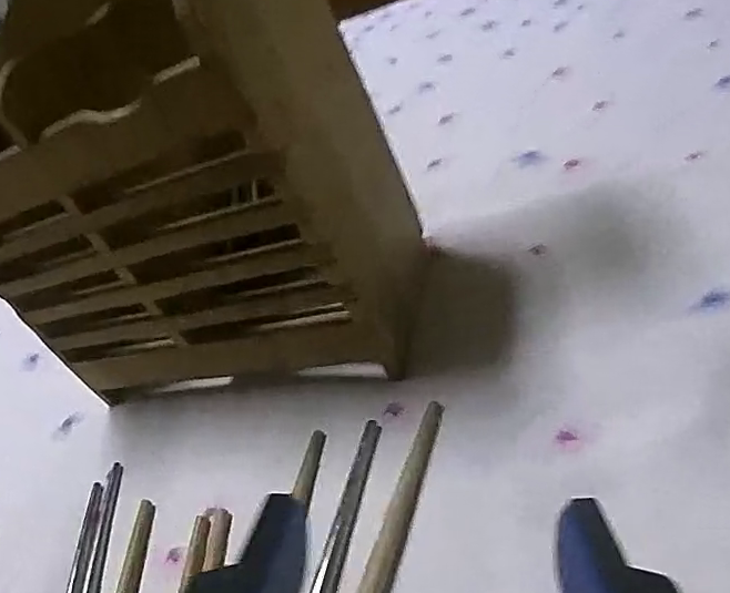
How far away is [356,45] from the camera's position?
458 mm

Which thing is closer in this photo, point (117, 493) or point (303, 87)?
point (303, 87)

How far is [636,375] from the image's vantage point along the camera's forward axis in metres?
0.18

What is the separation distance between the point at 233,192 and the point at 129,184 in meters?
0.03

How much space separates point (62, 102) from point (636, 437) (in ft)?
0.62

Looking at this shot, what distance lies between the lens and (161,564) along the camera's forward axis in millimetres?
201

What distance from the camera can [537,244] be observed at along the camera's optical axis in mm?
235

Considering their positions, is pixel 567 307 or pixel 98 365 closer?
pixel 567 307

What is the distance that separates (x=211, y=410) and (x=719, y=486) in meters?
0.17

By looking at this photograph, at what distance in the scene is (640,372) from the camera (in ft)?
0.58

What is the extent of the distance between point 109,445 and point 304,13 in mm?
178

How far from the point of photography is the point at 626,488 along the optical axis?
15.6 centimetres

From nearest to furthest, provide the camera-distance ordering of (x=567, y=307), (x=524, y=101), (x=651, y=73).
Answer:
(x=567, y=307)
(x=651, y=73)
(x=524, y=101)

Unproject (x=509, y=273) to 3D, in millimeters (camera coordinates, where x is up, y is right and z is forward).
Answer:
(8, 49, 230)

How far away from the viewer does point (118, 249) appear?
20.4 cm

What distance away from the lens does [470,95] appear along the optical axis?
13.21 inches

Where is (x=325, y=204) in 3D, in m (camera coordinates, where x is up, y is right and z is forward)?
(0.025, -0.011, 0.185)

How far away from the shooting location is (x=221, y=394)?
0.25 m

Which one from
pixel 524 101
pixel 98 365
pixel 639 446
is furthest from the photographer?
pixel 524 101

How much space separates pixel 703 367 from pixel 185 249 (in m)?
0.15

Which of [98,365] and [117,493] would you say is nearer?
[117,493]

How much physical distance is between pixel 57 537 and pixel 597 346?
0.20m

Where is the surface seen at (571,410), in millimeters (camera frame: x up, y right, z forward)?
(-31, 56, 180)
